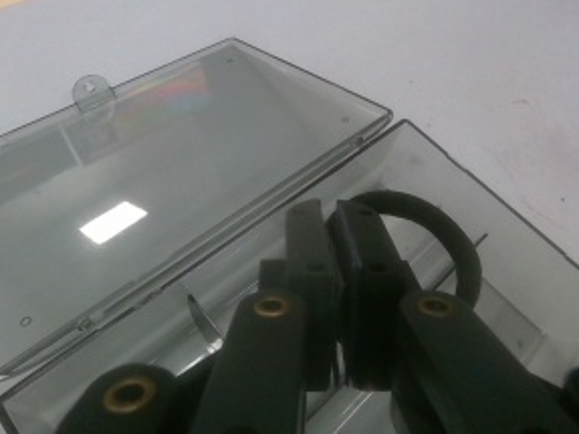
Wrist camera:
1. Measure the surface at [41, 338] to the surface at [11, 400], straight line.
0.052m.
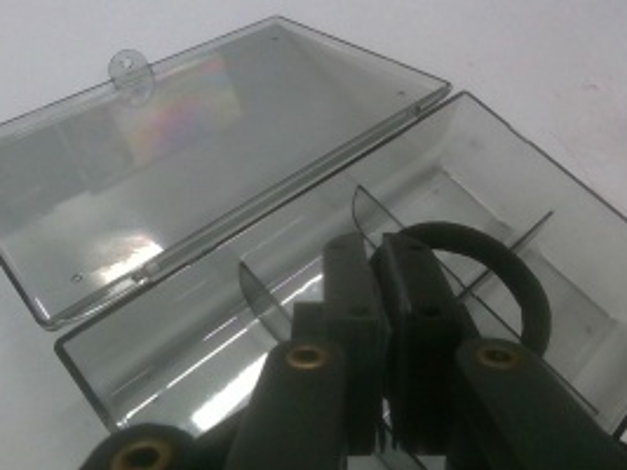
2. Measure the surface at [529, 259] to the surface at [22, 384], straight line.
0.206m.
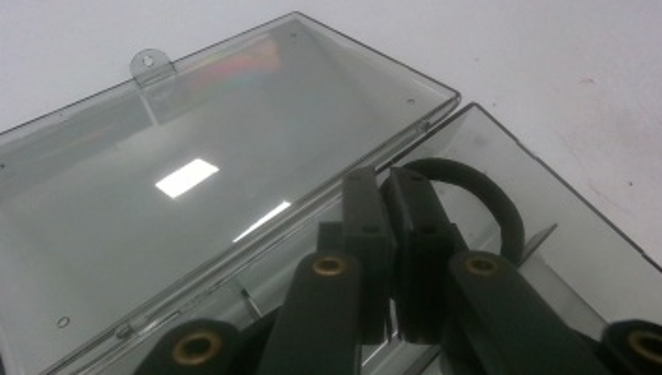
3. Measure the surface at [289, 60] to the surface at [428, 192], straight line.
0.157m.
